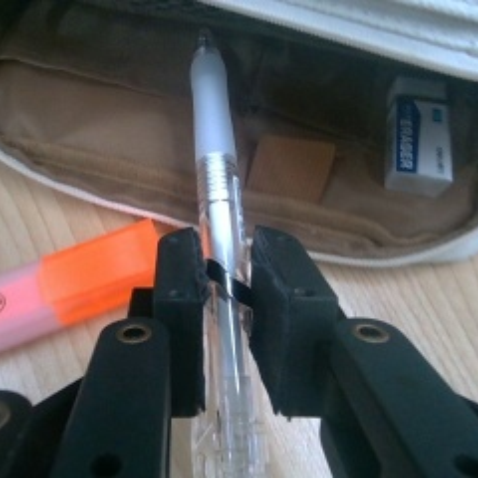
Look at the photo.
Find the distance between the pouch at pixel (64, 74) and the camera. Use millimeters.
The camera is 172mm from the pouch at pixel (64, 74).
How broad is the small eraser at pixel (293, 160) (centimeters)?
About 2.5cm.
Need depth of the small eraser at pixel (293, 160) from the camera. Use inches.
Its depth is about 5.7in.
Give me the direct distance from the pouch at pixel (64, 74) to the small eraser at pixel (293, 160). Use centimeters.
My estimate is 9.7cm.
